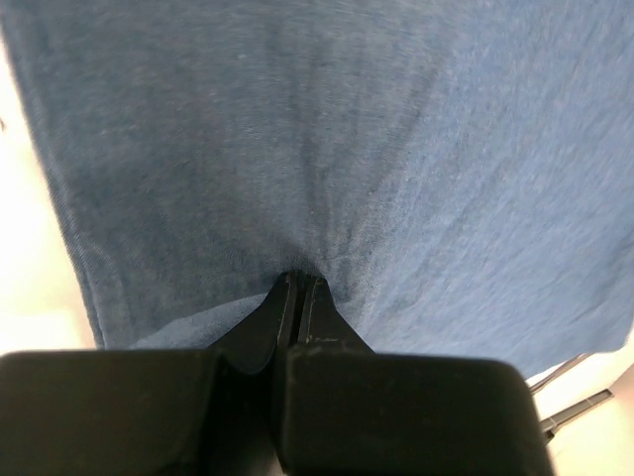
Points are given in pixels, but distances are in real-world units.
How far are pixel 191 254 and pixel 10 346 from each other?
0.187 ft

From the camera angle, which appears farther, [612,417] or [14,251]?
[612,417]

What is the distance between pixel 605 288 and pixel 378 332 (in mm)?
225

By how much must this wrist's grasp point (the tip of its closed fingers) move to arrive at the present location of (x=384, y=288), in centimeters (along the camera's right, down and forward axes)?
(3.7, 0.4, 2.7)

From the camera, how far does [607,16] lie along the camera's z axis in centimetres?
13.8

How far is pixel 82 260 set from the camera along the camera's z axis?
10.5 cm

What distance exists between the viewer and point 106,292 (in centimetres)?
11.4

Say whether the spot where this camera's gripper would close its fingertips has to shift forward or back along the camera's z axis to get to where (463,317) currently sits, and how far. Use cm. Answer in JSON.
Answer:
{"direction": "forward", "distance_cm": 8.4}

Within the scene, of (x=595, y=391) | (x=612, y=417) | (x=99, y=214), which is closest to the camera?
(x=99, y=214)

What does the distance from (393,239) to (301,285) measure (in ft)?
0.154

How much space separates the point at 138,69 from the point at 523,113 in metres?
0.137

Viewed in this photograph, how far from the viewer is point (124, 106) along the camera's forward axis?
0.089m

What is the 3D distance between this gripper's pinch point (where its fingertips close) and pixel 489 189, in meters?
0.093

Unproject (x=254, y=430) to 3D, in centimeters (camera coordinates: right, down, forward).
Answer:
(-1.0, 3.0, 6.1)

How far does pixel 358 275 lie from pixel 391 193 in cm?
3.8

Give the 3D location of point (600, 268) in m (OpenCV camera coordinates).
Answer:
(0.205, 0.019, 0.279)

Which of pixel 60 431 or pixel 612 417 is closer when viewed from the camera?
pixel 60 431

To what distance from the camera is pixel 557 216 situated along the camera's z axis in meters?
0.208

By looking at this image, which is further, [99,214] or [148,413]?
[99,214]

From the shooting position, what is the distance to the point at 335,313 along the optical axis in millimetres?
104

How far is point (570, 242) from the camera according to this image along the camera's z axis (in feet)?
0.767

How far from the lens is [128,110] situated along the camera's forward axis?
90 mm

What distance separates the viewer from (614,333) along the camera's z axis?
1.242 ft

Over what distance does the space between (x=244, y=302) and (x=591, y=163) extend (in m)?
0.182

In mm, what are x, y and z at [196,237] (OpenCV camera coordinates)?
(-37, -1, 119)

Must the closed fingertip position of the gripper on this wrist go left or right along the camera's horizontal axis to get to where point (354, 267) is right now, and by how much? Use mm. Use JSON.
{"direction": "right", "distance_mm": 21}

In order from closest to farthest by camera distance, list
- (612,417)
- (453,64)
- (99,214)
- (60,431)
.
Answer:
(60,431)
(99,214)
(453,64)
(612,417)
